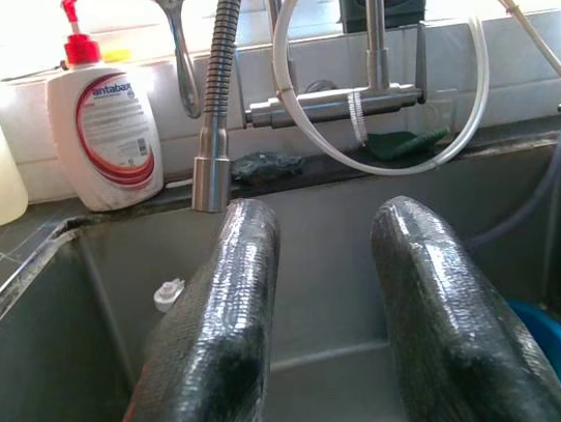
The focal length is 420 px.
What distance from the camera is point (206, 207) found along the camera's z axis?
0.841 ft

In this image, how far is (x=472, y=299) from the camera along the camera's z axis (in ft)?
0.204

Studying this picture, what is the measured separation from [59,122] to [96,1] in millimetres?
187

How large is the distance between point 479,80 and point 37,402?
50.8 centimetres

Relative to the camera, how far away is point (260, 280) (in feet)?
0.229

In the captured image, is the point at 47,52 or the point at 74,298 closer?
the point at 74,298

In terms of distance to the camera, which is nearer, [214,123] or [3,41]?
[214,123]

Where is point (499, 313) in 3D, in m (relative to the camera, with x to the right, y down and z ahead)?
(0.033, 0.015, 0.060)

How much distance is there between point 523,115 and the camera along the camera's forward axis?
19.12 inches

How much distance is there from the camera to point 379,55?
0.402 meters

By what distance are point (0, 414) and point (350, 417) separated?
311 mm

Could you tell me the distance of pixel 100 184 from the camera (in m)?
0.397

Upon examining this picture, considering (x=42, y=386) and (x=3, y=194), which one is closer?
(x=42, y=386)

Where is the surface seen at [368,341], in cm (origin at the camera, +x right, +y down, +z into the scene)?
(10.9, 16.1, 50.5)

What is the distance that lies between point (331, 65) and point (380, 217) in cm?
38.5

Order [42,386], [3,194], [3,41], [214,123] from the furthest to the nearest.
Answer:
[3,41], [3,194], [42,386], [214,123]

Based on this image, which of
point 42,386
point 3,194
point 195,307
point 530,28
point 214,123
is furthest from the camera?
point 3,194

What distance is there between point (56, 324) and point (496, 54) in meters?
0.524

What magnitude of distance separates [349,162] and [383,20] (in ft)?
0.479

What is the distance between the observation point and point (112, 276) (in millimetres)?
425

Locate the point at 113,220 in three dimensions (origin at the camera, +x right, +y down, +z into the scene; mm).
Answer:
(-164, 9, 409)

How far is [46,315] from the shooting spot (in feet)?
1.073

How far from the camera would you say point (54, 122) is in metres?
0.377
